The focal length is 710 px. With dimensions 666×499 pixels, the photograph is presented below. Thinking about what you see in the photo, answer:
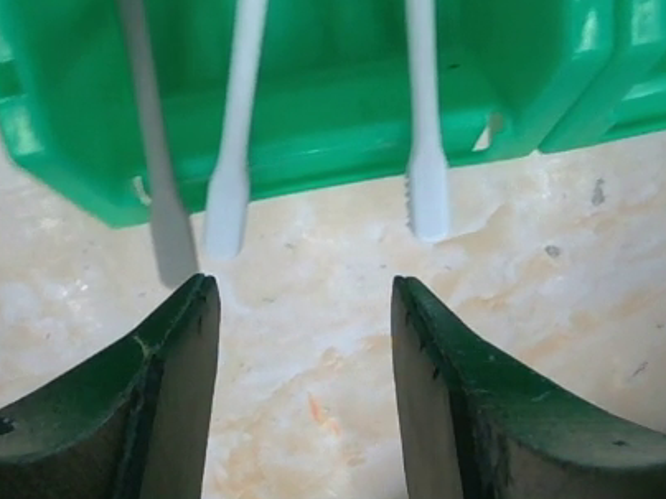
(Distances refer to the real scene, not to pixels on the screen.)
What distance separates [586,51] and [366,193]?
0.106 m

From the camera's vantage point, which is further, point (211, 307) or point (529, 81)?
point (529, 81)

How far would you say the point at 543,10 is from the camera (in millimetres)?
141

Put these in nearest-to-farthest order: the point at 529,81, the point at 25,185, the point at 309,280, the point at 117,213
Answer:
1. the point at 529,81
2. the point at 117,213
3. the point at 25,185
4. the point at 309,280

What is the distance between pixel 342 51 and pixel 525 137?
0.201 ft

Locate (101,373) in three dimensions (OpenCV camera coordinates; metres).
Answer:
(-0.030, 0.016, 0.092)

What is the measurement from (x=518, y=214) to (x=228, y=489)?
0.158m

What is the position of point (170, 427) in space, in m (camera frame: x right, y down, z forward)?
(-0.021, 0.023, 0.094)

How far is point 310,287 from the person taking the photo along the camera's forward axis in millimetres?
249

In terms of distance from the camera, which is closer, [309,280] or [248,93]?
[248,93]

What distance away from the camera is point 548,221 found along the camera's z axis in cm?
24.5

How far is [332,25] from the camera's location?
20.4 centimetres

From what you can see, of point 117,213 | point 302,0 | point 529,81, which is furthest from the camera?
point 302,0

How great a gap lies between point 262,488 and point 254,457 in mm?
18

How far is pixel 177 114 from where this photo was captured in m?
0.191

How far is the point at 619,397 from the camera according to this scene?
11.29 inches

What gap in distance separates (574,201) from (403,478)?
13.3cm

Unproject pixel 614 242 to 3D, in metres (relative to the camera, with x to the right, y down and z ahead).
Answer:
(0.098, -0.003, 0.253)

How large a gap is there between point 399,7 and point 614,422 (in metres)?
0.152

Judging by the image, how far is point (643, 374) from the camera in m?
0.282

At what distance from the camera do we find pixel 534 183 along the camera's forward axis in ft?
0.781

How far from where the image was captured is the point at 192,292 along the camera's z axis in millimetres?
131

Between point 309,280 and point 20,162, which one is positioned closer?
point 20,162
